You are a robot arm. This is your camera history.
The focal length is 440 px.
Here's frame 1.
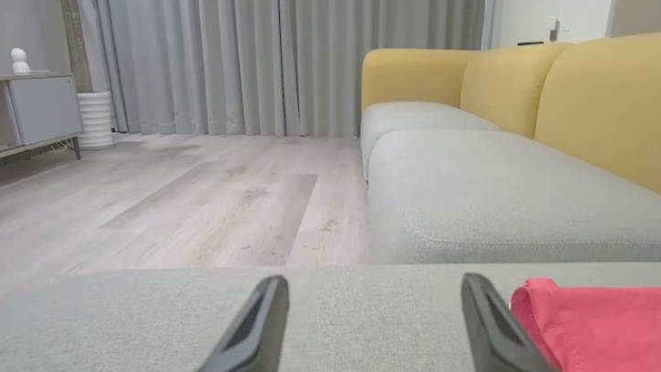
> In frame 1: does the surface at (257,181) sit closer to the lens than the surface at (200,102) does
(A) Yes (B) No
A
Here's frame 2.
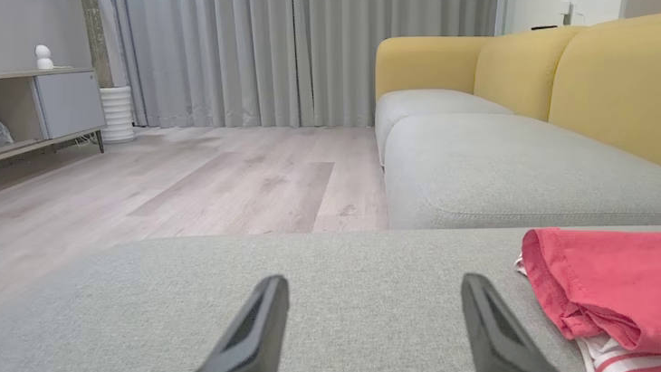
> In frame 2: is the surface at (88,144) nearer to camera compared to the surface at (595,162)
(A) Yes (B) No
B
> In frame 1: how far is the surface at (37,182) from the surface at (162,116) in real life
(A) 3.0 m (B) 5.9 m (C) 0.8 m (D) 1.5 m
D
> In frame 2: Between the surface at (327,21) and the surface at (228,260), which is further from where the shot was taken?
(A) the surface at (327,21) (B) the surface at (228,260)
A
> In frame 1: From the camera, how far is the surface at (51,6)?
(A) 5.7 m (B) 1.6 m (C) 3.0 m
C
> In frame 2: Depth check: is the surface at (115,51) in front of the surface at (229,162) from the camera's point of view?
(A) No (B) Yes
A
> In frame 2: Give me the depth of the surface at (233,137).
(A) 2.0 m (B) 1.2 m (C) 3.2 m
C
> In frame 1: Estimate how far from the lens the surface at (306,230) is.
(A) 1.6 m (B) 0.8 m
A
